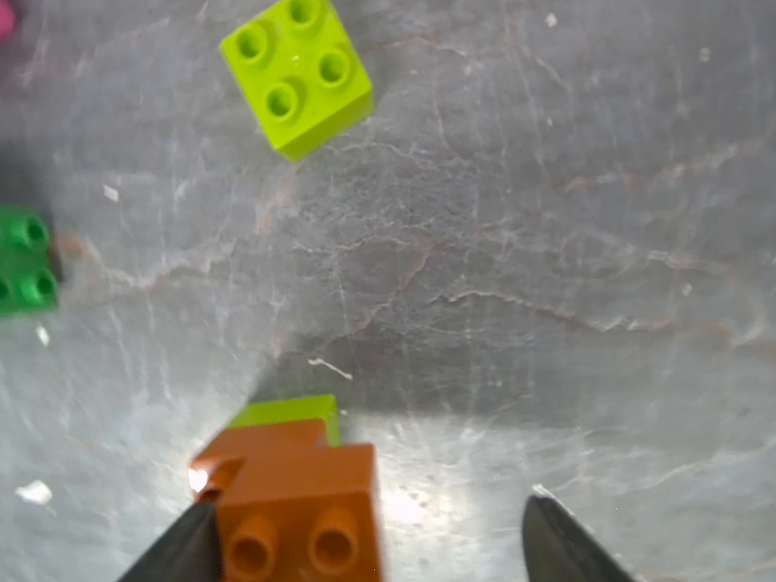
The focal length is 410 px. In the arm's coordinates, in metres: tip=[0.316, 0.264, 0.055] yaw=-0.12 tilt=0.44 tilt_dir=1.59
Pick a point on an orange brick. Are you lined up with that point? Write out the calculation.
Orange brick: at (297, 521)
Where the gripper would land: (375, 520)
Error right in the image ≈ -0.014 m
Error up in the image ≈ 0.008 m
Image right, in the arm's axes = (cos(yaw), sin(yaw)) = (cos(-0.12), sin(-0.12)) = (0.993, -0.120)
Image up, in the arm's axes = (-sin(yaw), cos(yaw)) = (0.120, 0.993)
Move = error right × image right + error up × image up = -0.014 × (0.993, -0.120) + 0.008 × (0.120, 0.993) = (-0.013, 0.010) m
New position = tip + move = (0.316, 0.264) + (-0.013, 0.010) = (0.303, 0.274) m
Distance to move = √((-0.013)² + 0.010²) = 0.016 m
Lined up (within 0.02 m)? 0.016 < 0.02, so yes
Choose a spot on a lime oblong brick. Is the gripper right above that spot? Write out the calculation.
Lime oblong brick: at (305, 408)
Where the gripper would land: (375, 520)
Error right in the image ≈ -0.024 m
Error up in the image ≈ 0.013 m
Image right, in the arm's axes = (cos(yaw), sin(yaw)) = (cos(-0.12), sin(-0.12)) = (0.993, -0.120)
Image up, in the arm's axes = (-sin(yaw), cos(yaw)) = (0.120, 0.993)
Move = error right × image right + error up × image up = -0.024 × (0.993, -0.120) + 0.013 × (0.120, 0.993) = (-0.022, 0.016) m
New position = tip + move = (0.316, 0.264) + (-0.022, 0.016) = (0.294, 0.280) m
Distance to move = √((-0.022)² + 0.016²) = 0.027 m
Lined up (within 0.02 m)? 0.027 ≥ 0.02, so no
